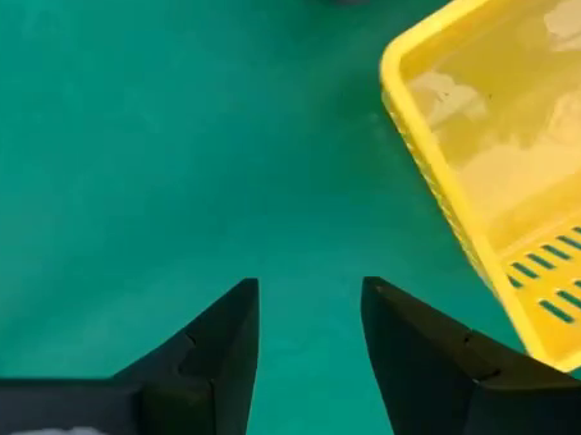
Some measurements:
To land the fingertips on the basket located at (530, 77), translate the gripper 92 millimetres right, 52 millimetres up and 77 millimetres forward.
